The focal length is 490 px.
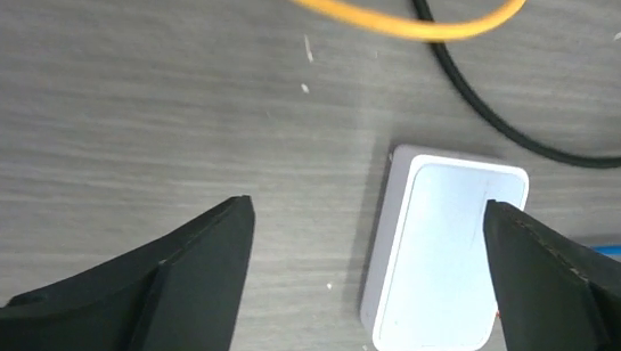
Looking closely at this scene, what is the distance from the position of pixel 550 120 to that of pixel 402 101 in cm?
9.1

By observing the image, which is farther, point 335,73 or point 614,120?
point 614,120

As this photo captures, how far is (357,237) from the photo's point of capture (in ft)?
0.832

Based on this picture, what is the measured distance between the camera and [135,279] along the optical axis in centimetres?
9.0

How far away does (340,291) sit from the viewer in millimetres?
260

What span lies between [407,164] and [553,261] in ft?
0.465

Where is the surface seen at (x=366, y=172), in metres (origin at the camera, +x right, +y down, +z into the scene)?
(0.029, -0.002, 0.245)

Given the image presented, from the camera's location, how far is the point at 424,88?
0.782 feet

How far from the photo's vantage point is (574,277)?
8.1 cm

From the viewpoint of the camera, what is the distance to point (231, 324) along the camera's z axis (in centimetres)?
13.4

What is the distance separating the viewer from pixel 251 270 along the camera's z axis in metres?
0.247

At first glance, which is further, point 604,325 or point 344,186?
point 344,186

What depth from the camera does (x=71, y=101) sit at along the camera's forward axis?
0.209m

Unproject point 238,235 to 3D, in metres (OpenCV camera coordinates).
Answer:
(-0.019, 0.016, 0.140)

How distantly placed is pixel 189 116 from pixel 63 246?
3.00 inches

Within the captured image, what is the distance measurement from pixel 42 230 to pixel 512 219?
19.1cm

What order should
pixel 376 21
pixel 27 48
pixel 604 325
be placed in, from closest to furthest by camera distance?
pixel 604 325, pixel 376 21, pixel 27 48

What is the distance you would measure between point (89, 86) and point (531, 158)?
0.221 metres

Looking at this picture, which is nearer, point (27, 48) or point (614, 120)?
point (27, 48)

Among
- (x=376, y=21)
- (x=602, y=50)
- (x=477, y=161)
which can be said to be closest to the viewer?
(x=376, y=21)

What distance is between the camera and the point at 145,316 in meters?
0.086

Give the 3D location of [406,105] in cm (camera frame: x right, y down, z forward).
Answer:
(4.8, -3.5, 23.9)

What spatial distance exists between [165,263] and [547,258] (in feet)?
0.239
